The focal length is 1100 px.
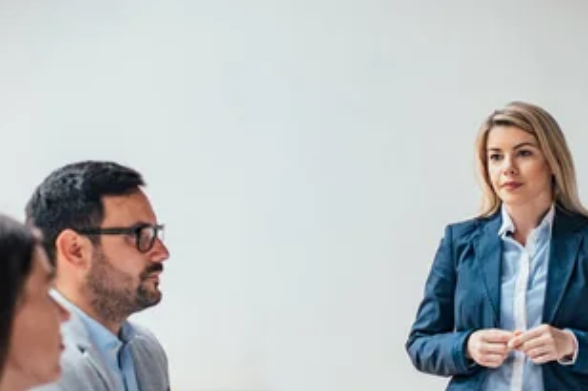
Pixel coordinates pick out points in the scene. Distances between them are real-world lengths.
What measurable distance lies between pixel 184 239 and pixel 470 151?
1.02 metres

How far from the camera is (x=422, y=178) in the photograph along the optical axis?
12.1ft

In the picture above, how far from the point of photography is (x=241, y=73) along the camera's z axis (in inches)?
151

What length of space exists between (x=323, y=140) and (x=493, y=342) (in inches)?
66.0

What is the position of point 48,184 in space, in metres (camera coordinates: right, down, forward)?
(-0.40, -0.02, 1.81)

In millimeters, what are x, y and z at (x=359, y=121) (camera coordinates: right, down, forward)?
(225, -253, 3752)

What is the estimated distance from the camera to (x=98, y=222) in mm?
1810

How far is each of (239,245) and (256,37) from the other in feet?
2.38

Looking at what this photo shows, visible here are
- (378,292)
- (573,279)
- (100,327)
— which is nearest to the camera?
(100,327)

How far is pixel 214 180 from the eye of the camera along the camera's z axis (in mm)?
3801

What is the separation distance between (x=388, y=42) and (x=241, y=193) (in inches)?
28.3

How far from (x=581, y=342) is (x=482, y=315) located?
0.81ft

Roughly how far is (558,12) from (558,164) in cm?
140

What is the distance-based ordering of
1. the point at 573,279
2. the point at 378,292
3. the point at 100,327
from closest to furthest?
the point at 100,327 → the point at 573,279 → the point at 378,292

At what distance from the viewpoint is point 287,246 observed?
148 inches

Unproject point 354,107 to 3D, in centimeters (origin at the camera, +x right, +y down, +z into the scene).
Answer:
(21, -30, 376)

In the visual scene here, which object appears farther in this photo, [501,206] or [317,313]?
[317,313]

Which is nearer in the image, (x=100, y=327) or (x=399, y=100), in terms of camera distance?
(x=100, y=327)

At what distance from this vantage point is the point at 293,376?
3687 mm

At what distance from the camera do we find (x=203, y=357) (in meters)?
3.73

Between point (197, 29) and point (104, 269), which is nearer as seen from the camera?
point (104, 269)

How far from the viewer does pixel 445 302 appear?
2504 mm

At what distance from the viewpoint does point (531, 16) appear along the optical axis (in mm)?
3706
